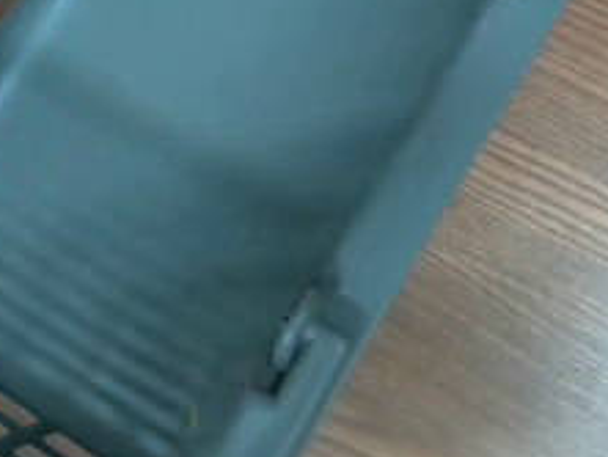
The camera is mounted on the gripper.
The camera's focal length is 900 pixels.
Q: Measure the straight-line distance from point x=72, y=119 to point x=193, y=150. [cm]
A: Approx. 6.7 centimetres.
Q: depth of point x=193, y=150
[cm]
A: Approx. 47.3 centimetres.
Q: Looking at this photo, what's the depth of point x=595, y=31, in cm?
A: Approx. 44.8 centimetres.
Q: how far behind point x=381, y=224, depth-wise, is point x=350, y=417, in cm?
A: Approx. 26.7 centimetres.
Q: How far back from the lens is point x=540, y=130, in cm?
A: Approx. 44.9 centimetres.
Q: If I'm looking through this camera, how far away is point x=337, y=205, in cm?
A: Approx. 45.4 centimetres.
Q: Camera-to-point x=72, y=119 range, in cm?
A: Approx. 48.9 centimetres.
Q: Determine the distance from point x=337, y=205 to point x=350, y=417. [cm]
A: Approx. 10.7 centimetres.
